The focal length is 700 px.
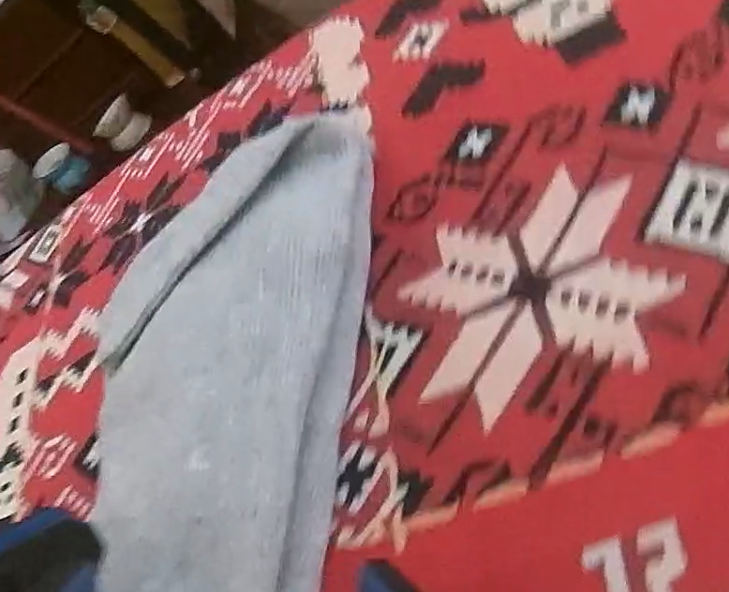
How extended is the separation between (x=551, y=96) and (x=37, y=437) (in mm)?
314

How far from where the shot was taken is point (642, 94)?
0.787ft

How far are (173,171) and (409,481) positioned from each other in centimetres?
27.4

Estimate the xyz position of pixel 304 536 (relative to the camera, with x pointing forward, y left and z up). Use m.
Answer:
(0.213, 0.018, -0.076)

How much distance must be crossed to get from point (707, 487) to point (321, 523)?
12.2 cm

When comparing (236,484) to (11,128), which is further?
(11,128)

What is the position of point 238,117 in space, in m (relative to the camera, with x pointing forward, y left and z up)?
(0.399, 0.071, 0.107)

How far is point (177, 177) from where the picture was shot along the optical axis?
40.6cm

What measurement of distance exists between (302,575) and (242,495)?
34 millimetres

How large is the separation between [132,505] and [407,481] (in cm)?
10.3

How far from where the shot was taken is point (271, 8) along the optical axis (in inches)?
42.98

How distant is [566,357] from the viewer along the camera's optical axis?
0.207m

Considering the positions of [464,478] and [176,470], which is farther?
[176,470]

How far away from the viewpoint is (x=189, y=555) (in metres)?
0.218

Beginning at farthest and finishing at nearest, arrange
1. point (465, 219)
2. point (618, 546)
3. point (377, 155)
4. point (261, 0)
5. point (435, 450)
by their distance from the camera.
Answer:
point (261, 0)
point (377, 155)
point (465, 219)
point (435, 450)
point (618, 546)

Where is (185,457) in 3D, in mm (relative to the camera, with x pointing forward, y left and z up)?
(232, 62, -56)

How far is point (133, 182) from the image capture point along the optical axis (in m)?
0.438

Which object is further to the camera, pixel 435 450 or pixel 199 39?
pixel 199 39

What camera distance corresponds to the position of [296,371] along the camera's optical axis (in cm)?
23.1

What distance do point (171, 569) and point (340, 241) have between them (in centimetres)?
13.1

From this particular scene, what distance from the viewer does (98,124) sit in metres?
1.693

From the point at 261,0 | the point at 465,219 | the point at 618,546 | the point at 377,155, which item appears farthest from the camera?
the point at 261,0

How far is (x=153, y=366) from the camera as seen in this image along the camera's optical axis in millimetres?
254
